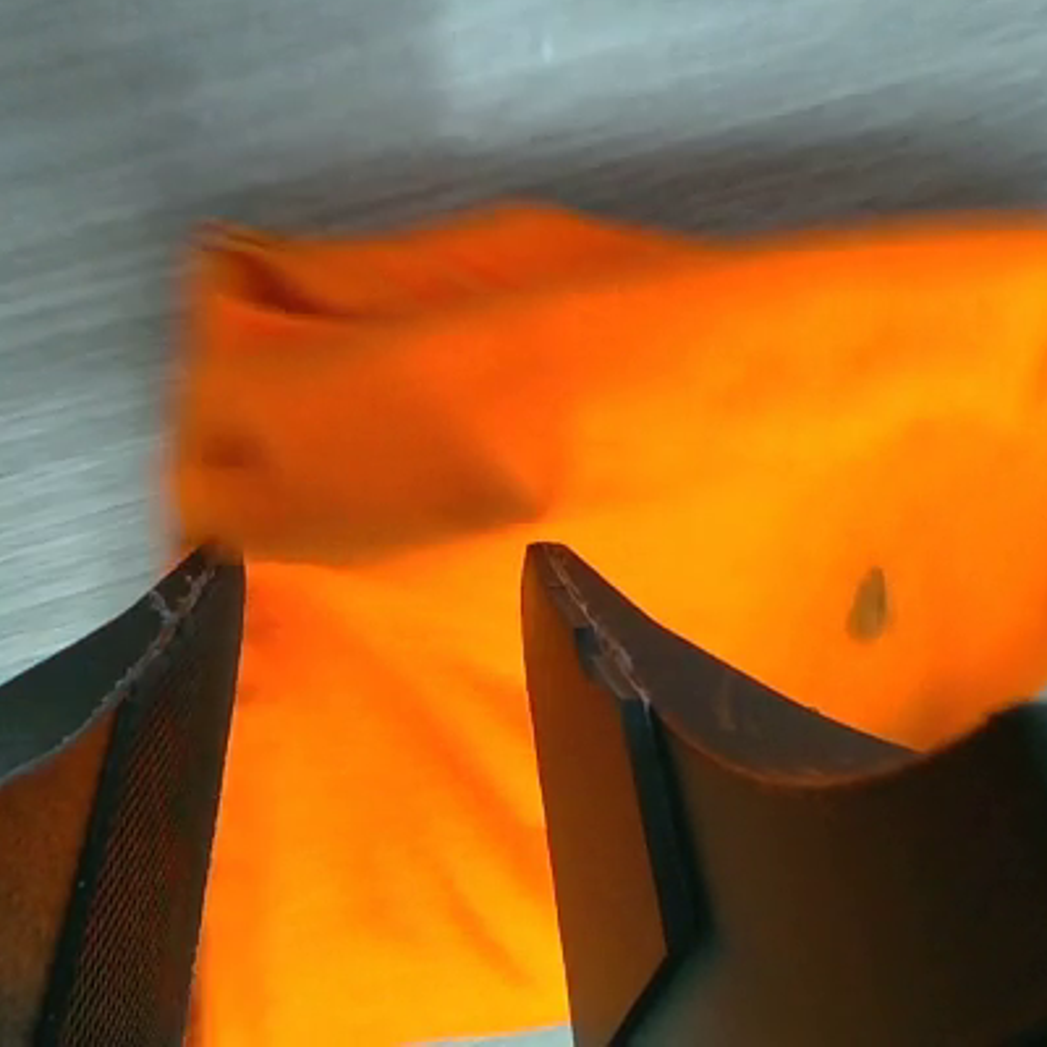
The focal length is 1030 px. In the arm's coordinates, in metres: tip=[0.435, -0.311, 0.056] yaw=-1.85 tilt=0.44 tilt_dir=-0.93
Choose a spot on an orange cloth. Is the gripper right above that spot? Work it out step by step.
Orange cloth: pixel (977, 412)
Spot straight below the gripper: (366, 498)
Error right in the picture ~ 0.113 m
Error up in the picture ~ 0.000 m
Picture right, in the arm's axes = (cos(yaw), sin(yaw)) = (cos(-1.85), sin(-1.85)) = (-0.276, -0.961)
Picture up, in the arm's axes = (-sin(yaw), cos(yaw)) = (0.961, -0.276)
Move = error right * picture right + error up * picture up = 0.113 * (-0.276, -0.961) + 0.000 * (0.961, -0.276) = (-0.031, -0.109) m
Goal = tip + move = (0.435, -0.311) + (-0.031, -0.109) = (0.404, -0.420) m
Length of the move = sqrt((-0.031)**2 + (-0.109)**2) = 0.113 m
Lined up (within 0.02 m)? 0.113 >= 0.02, so no
